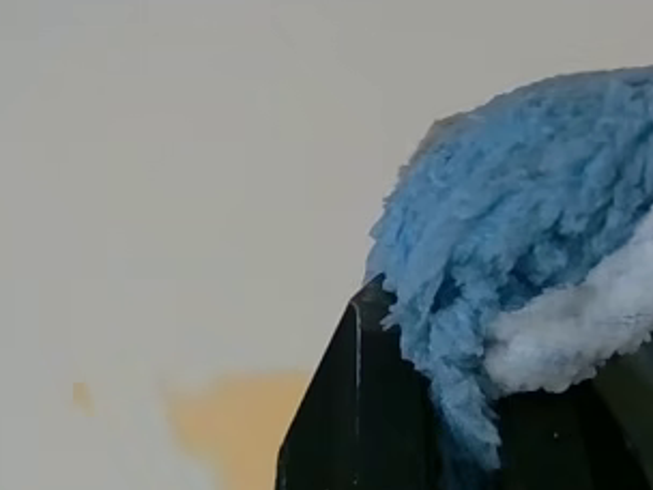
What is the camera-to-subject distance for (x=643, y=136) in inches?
3.75

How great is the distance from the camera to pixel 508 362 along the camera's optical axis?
0.301ft

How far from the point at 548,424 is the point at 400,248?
30 millimetres

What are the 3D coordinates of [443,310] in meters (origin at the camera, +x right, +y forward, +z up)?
(0.013, 0.096, -0.007)

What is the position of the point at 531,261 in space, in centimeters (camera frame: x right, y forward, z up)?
(2.3, 9.4, -0.2)

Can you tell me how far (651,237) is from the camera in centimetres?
9.0

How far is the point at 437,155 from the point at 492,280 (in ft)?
0.08

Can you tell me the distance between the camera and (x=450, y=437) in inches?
3.65

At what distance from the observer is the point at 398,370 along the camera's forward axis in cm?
9.7

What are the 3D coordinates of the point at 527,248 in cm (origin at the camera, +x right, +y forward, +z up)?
(2.3, 9.5, 0.0)

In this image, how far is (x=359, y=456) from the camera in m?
0.08

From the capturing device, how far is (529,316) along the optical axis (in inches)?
3.65

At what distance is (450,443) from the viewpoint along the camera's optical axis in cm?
9.2

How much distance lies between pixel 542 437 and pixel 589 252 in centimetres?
2.2

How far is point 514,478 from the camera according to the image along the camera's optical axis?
84mm
